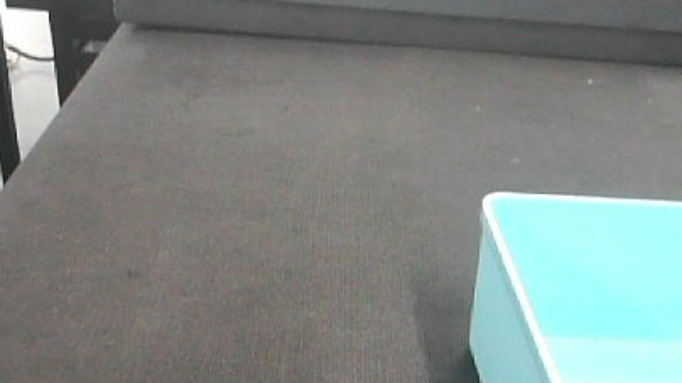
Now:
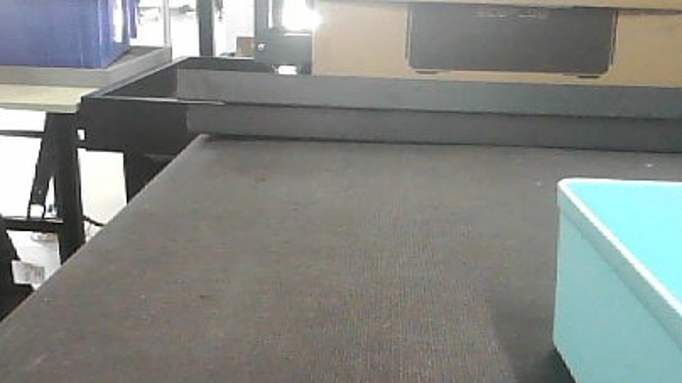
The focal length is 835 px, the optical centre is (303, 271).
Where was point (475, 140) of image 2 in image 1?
[418, 43]
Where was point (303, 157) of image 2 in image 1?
[238, 62]
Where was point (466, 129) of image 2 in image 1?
[410, 30]
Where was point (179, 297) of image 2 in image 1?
[107, 273]
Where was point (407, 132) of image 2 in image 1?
[349, 31]
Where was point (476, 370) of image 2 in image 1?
[394, 377]
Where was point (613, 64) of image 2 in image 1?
out of view
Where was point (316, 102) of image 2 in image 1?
out of view
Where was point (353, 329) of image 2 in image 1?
[279, 320]
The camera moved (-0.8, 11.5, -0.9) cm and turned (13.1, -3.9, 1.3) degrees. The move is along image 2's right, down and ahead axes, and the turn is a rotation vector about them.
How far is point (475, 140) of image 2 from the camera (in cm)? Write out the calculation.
Match in image 1: (418, 43)
Lens distortion: small
Without the rotation = (418, 43) rotated by (-13.1, 3.9, -1.3) degrees = (469, 235)
Disparity in y = 235 - 140 = 95 px
Pixels from centre = 235 - 271 = -36 px
Depth = (focal length · move down - pixels from centre · move ahead) / disparity = (835 · 11.5 - (-36) · (-0.9)) / 95 = (9602.5 - 32.4) / 95 = 9570.1 / 95 = 100.7 cm
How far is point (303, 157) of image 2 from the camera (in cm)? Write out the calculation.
Match in image 1: (238, 62)
Lens distortion: small
Without the rotation = (238, 62) rotated by (-13.1, 3.9, -1.3) degrees = (294, 258)
Disparity in y = 258 - 157 = 101 px
Pixels from centre = 258 - 271 = -13 px
Depth = (focal length · move down - pixels from centre · move ahead) / disparity = (835 · 11.5 - (-13) · (-0.9)) / 101 = (9602.5 - 11.7) / 101 = 9590.8 / 101 = 95.0 cm
